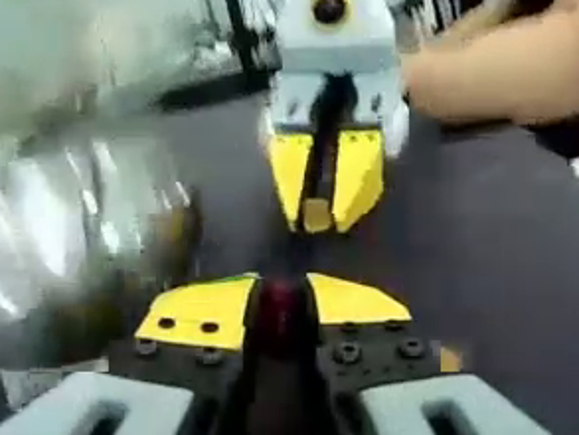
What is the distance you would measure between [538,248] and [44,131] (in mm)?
884

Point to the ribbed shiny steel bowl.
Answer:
(14, 238)

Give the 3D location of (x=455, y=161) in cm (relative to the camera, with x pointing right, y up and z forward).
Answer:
(15.1, 4.5, 35.7)

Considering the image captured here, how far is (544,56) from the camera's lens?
31.1cm

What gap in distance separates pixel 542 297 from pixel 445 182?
158mm

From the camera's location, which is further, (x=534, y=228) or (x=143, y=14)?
(x=143, y=14)

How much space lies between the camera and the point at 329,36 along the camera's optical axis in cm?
25.0

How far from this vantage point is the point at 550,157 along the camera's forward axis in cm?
30.9

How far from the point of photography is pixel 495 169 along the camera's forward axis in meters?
0.318

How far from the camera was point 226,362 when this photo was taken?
0.263ft

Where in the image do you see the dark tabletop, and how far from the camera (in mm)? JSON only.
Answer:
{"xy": [568, 317], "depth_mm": 170}

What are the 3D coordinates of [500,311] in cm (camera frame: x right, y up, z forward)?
(10.8, -5.5, 19.5)

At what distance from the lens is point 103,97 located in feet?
3.332

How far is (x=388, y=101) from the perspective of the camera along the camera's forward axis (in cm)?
24.5

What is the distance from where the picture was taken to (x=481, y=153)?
35.2cm

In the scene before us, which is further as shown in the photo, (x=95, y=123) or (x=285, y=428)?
(x=95, y=123)

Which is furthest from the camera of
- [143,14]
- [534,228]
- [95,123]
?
[143,14]

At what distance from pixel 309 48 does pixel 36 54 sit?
29.73 inches

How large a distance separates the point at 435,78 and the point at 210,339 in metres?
0.349
